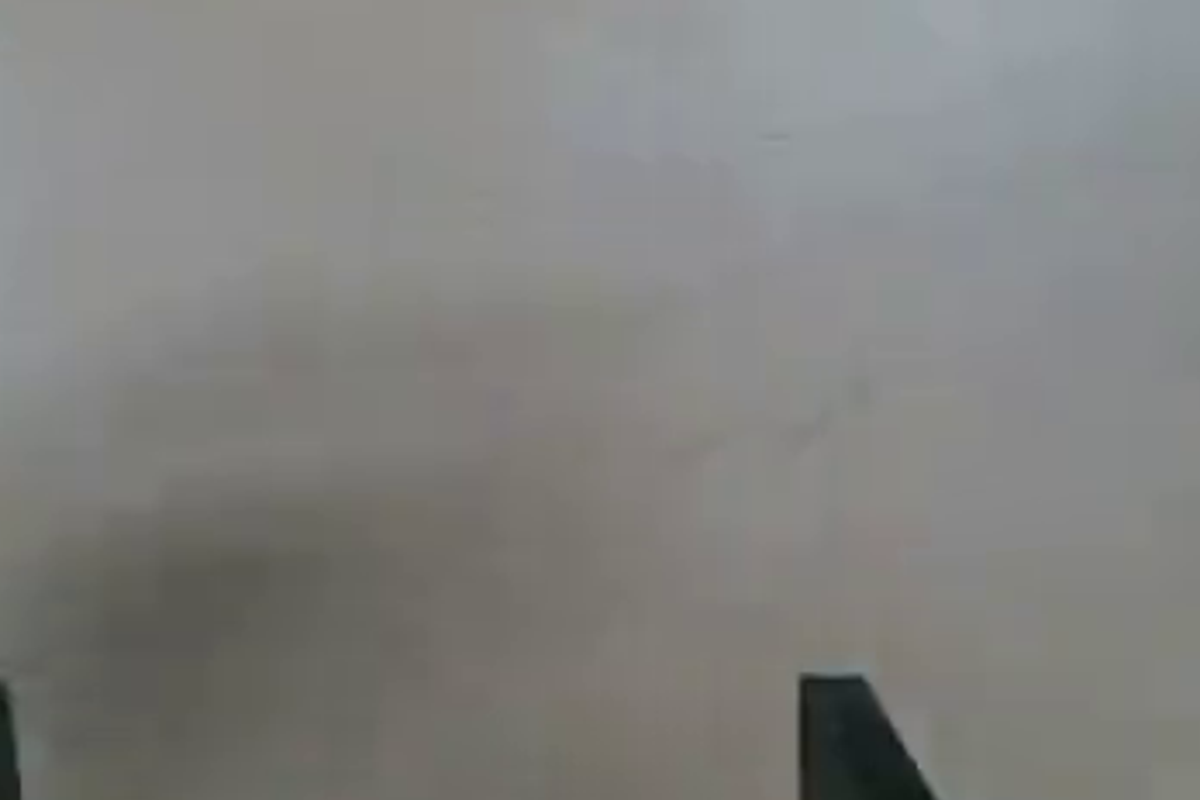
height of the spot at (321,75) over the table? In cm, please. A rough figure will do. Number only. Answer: 0
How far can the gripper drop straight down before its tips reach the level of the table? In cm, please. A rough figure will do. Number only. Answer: 35
